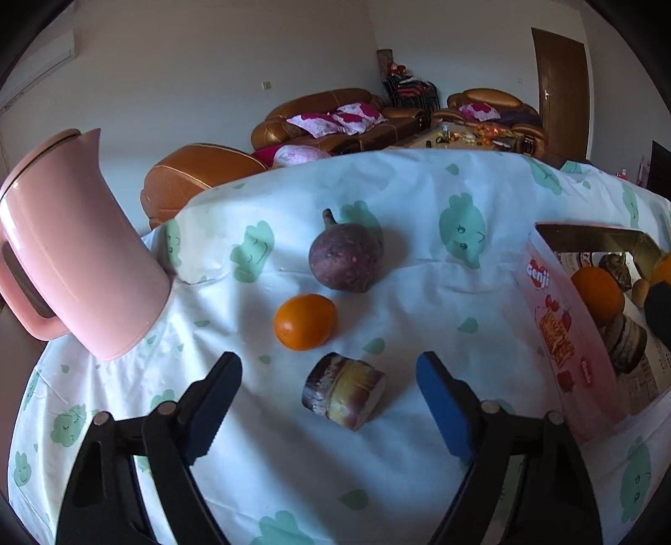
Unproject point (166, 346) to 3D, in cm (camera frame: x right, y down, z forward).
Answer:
(-13.7, 5.1, 18.3)

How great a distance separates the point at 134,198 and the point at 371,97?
3.112 meters

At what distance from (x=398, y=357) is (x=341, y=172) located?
0.165m

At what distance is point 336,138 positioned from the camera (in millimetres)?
1823

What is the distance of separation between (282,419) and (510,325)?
0.502 feet

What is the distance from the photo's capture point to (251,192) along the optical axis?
23.3 centimetres

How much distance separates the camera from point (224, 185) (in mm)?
256

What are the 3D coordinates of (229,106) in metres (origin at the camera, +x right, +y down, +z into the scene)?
(-0.921, -1.686, 1.837)

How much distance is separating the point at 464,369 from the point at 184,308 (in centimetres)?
22.2

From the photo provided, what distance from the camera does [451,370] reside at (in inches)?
5.08

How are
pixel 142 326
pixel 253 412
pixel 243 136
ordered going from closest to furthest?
pixel 253 412, pixel 142 326, pixel 243 136

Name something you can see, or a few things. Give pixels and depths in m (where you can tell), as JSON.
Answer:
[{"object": "round purple passion fruit", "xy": [346, 256], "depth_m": 0.163}, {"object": "pink kettle", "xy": [80, 247]}, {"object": "counter", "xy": [440, 319], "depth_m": 0.156}]

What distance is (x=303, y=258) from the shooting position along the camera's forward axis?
0.713 feet

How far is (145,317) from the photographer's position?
0.206 metres

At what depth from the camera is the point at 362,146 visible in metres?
1.943

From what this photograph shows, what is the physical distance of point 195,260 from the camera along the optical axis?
0.247 metres

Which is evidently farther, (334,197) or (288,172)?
(288,172)

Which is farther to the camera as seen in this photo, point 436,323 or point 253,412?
point 436,323
